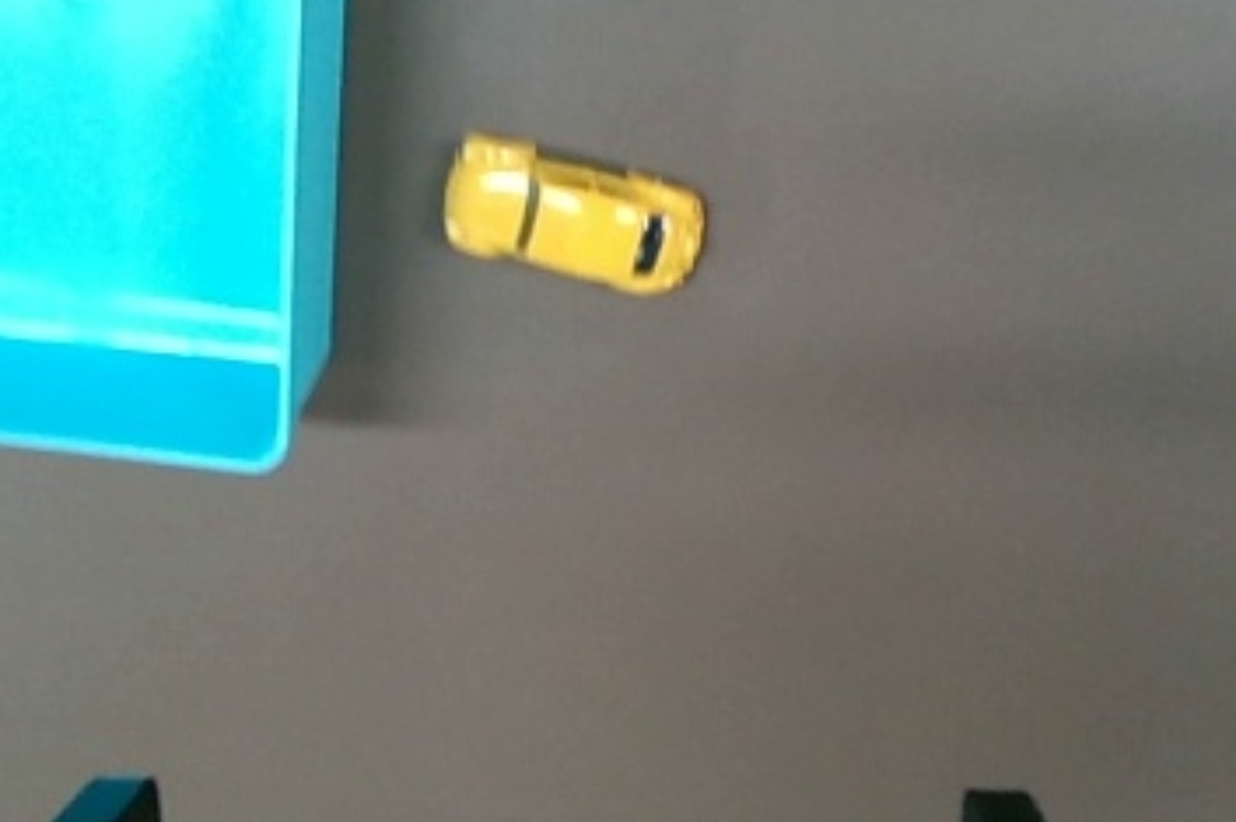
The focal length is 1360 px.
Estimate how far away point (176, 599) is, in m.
0.622
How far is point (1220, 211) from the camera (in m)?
0.563
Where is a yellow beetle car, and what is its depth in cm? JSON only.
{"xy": [625, 232], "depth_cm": 54.2}
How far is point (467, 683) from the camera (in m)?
0.631
